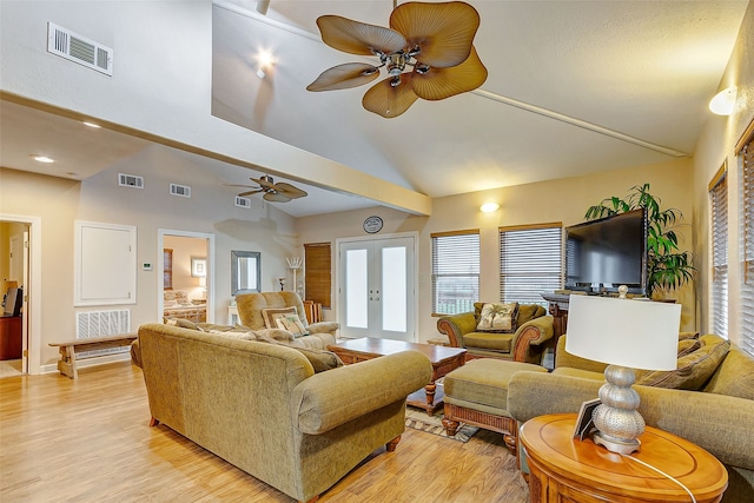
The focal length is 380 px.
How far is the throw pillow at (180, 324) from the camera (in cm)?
290.6
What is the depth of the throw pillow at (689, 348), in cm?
203.5
